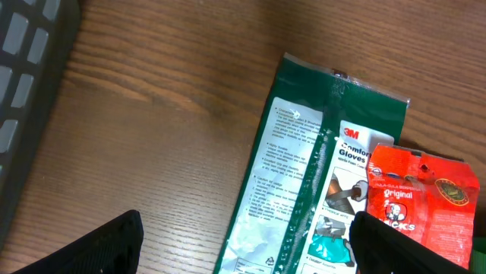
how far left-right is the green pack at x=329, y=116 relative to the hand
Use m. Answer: The left-right offset of the green pack at x=329, y=116 with respect to the end effector is 0.087 meters right.
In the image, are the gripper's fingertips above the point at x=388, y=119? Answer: No.
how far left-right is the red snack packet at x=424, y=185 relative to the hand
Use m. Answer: The left-right offset of the red snack packet at x=424, y=185 with respect to the end effector is 0.169 meters right.
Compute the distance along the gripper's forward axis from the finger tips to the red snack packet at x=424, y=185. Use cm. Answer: The approach depth from the fingertips to the red snack packet at x=424, y=185 is about 11.4 centimeters.
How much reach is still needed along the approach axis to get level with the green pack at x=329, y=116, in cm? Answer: Ignoring sideways offset, the green pack at x=329, y=116 is ahead of the fingertips along the tool axis by 15.8 centimeters.
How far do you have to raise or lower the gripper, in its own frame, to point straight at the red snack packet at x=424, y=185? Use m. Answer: The up/down offset of the red snack packet at x=424, y=185 from the tool axis, in the gripper frame, is 0.068 meters down.
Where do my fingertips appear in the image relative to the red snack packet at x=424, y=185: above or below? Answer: In the image, the fingertips are below the red snack packet at x=424, y=185.
